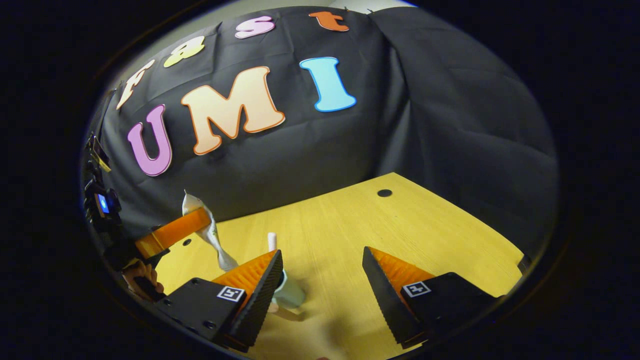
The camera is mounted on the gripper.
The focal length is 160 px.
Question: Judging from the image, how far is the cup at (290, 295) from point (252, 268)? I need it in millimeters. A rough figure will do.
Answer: ~147 mm

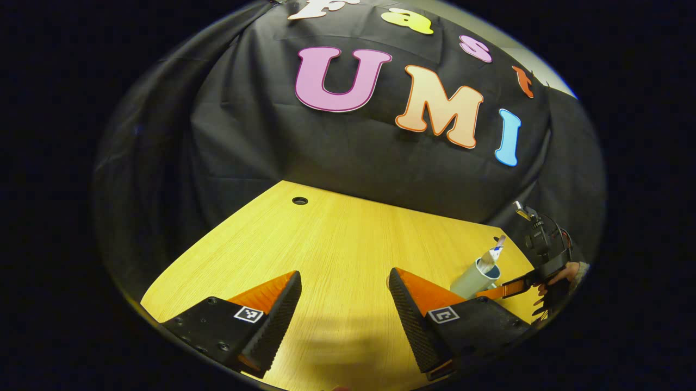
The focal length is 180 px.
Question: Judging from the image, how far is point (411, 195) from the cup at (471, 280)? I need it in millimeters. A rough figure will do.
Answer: ~442 mm

